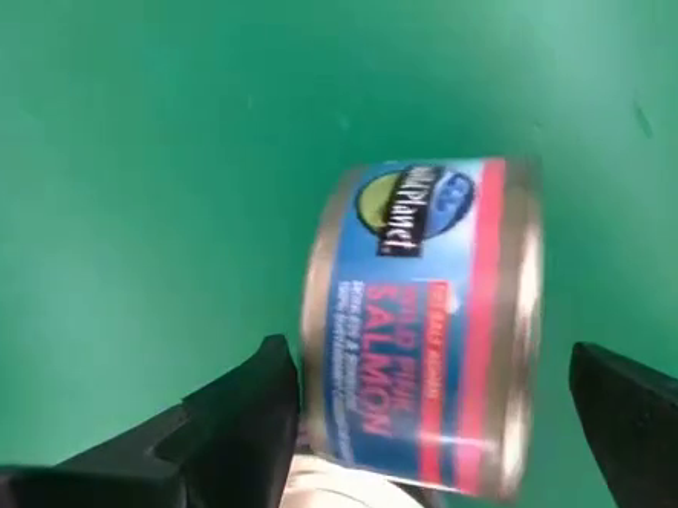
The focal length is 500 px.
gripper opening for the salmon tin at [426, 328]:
4.3 cm
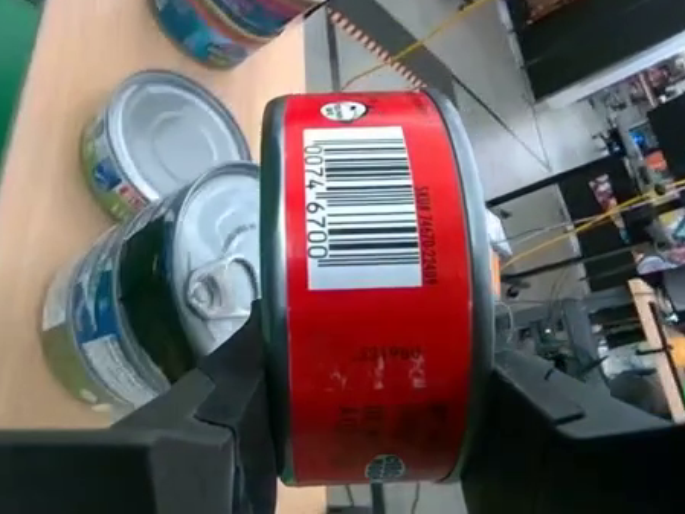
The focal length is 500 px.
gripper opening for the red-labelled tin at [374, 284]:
3.3 cm
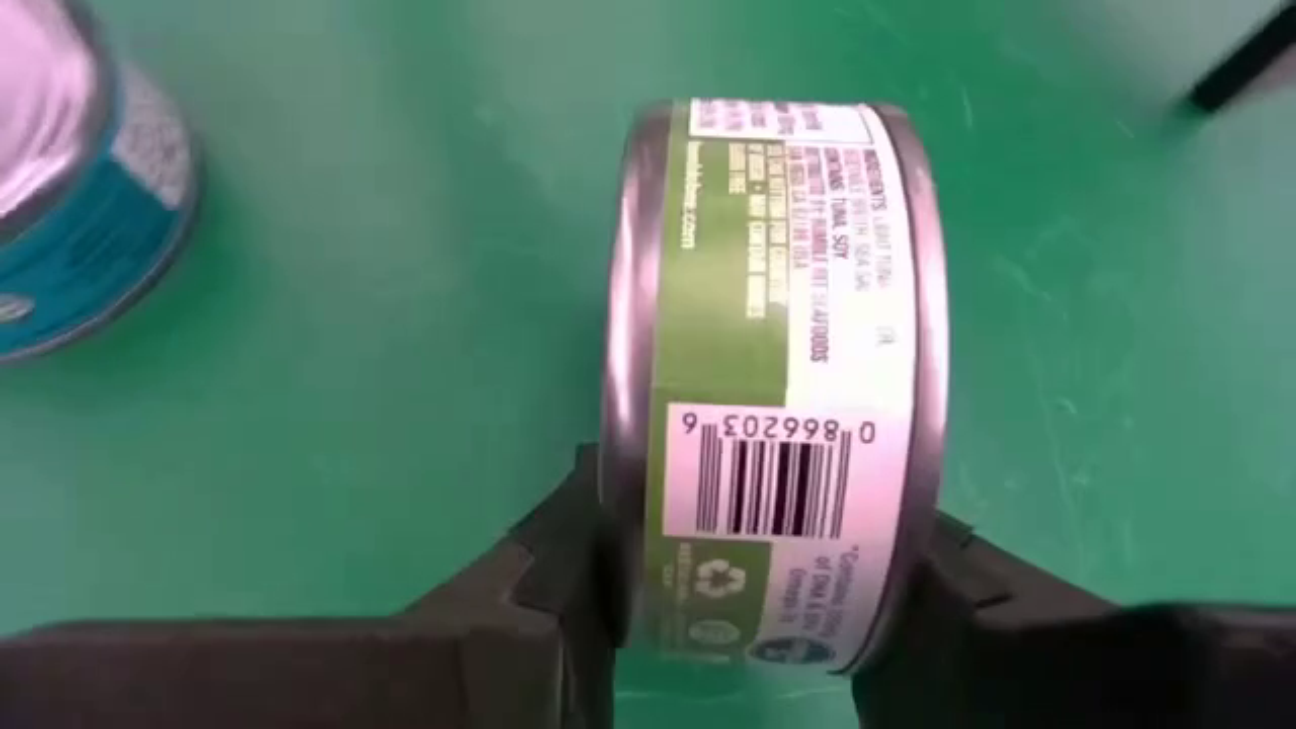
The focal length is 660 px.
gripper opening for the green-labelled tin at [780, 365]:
3.5 cm
